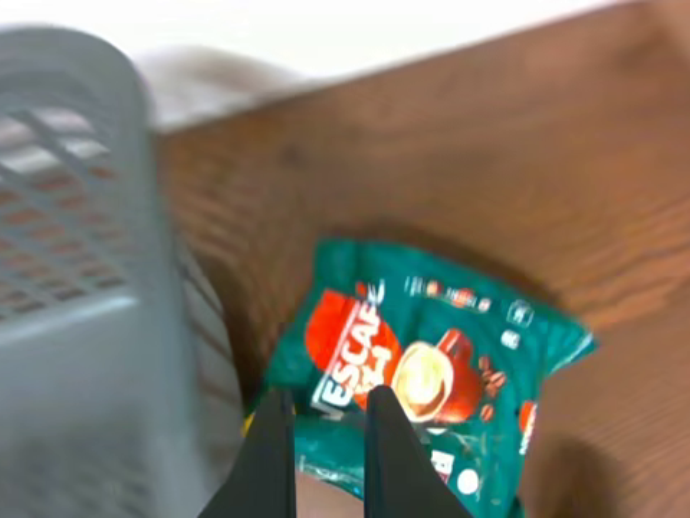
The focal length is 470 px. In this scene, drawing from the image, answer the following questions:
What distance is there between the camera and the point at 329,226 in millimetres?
472

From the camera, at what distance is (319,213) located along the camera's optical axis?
0.478 m

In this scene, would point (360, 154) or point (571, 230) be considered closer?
point (571, 230)

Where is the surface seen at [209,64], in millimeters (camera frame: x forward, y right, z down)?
(465, -137, -196)

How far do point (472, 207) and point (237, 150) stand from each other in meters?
0.258

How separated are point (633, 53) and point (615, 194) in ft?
0.610

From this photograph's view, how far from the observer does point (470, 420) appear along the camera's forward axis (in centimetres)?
32.1

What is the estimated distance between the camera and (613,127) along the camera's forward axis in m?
0.495

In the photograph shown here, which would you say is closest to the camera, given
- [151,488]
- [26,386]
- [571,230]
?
[151,488]

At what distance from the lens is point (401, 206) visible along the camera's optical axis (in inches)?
18.73

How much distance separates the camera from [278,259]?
0.463 meters

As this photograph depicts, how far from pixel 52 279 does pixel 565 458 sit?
17.55 inches

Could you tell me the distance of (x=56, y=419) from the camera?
39.3cm

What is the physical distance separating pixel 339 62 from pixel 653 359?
42.5cm

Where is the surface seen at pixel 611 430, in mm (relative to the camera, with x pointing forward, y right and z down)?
(392, 223, 144)

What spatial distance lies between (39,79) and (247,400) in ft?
0.970

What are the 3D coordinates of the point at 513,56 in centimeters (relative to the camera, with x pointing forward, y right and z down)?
(53.5, 19.4, -23.2)

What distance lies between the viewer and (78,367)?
0.407m

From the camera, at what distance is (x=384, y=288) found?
0.385 m

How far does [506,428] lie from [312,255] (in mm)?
233

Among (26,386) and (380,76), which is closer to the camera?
(26,386)

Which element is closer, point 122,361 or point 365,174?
point 122,361

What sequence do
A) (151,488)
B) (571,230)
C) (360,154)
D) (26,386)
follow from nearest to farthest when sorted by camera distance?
(151,488) → (26,386) → (571,230) → (360,154)
